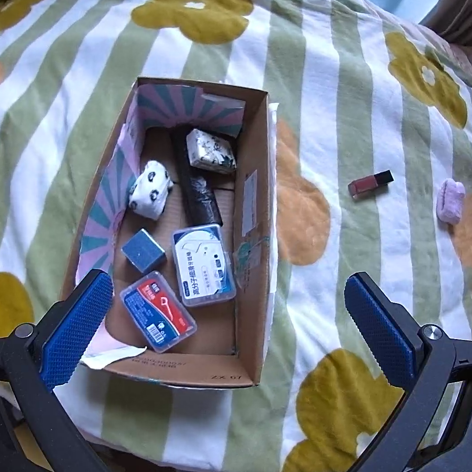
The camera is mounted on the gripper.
In image terms, the vertical direction the cardboard box seen at (225, 352) must move to reach the small blue box seen at (145, 255) is up.
compared to the small blue box seen at (145, 255), the cardboard box seen at (225, 352) is more to the right in this shot.
